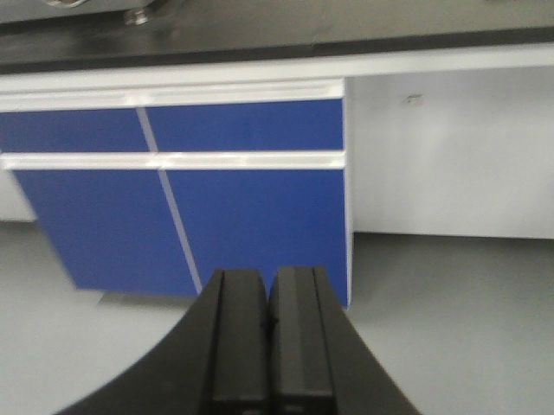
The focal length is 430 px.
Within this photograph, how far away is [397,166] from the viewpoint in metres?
1.165

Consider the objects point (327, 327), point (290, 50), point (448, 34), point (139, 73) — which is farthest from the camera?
point (139, 73)

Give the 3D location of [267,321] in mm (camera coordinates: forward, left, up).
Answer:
(98, 0, -30)

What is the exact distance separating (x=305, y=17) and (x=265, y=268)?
56.1 centimetres

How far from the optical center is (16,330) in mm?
1254

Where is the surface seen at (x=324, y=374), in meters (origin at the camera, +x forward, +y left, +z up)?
(0.076, -0.010, -0.033)

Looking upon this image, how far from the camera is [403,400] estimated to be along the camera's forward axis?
0.069 metres

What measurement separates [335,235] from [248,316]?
0.833 metres

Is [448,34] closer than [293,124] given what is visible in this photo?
Yes

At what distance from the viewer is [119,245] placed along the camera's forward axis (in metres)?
1.063

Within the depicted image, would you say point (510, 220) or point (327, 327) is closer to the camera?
point (327, 327)

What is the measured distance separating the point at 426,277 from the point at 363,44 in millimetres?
784

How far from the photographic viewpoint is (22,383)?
111.5 cm

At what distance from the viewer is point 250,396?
0.074 metres

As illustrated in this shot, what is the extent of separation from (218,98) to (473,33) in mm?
422

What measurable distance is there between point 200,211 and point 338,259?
12.83 inches

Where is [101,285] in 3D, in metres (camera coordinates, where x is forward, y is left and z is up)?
(1.190, 0.456, -0.269)

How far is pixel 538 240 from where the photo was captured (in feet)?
4.104

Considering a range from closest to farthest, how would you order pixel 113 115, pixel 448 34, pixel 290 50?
pixel 448 34 < pixel 290 50 < pixel 113 115

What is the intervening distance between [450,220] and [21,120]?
3.687ft

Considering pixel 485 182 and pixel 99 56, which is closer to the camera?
pixel 99 56

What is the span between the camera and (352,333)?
89mm

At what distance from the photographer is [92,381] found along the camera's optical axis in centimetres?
107.4
